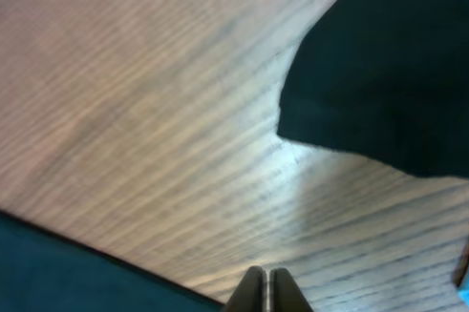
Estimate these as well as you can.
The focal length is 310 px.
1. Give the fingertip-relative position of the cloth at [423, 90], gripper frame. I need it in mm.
65 millimetres to the right; 48 millimetres up; 60 millimetres forward.
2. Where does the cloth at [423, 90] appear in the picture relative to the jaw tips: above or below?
Above.
